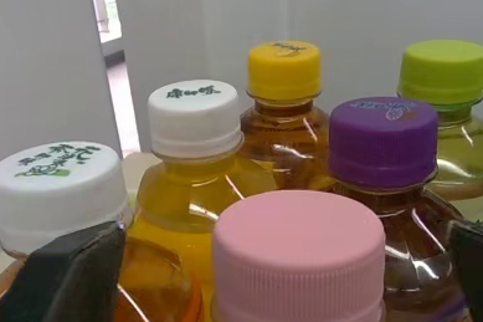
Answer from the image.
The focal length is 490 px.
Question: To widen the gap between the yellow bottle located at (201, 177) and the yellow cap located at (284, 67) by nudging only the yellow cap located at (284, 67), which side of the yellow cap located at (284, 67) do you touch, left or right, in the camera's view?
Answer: left

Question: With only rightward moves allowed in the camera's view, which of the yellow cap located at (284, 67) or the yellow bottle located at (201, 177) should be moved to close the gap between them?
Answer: the yellow bottle

